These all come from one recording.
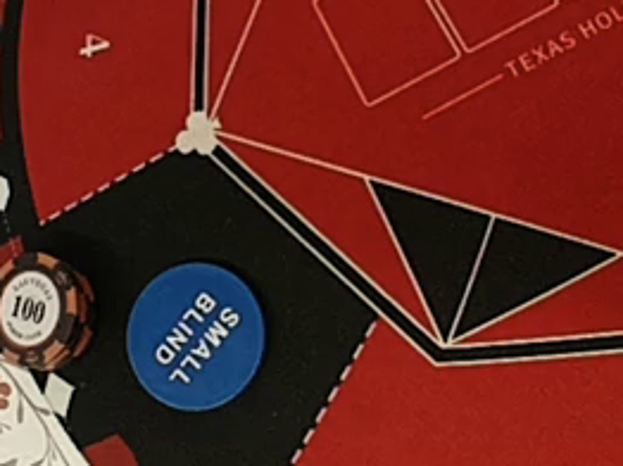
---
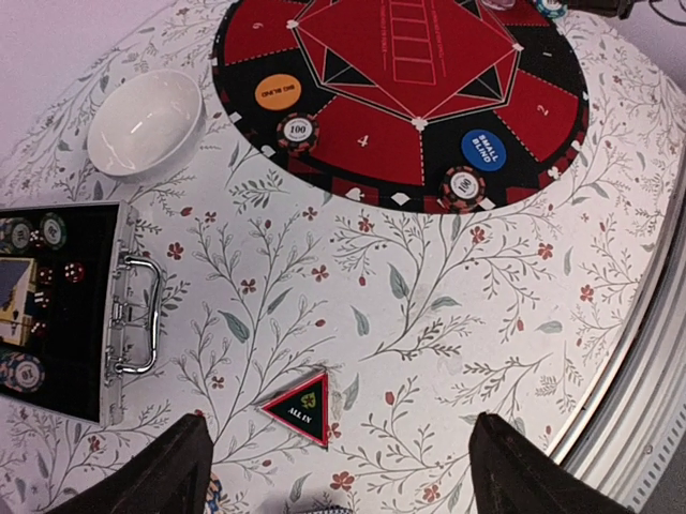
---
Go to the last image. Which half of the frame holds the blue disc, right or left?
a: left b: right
b: right
